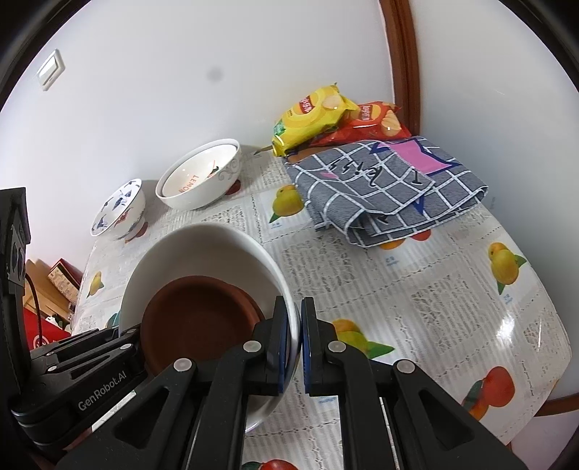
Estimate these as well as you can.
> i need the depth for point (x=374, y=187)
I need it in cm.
29.2 cm
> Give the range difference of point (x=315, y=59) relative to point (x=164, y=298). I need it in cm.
26.2 cm
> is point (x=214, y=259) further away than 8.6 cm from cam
Yes
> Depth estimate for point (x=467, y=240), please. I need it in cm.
23.6 cm
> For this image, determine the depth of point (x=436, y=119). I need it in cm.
40.5 cm
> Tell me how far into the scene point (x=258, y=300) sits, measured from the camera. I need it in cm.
12.8 cm
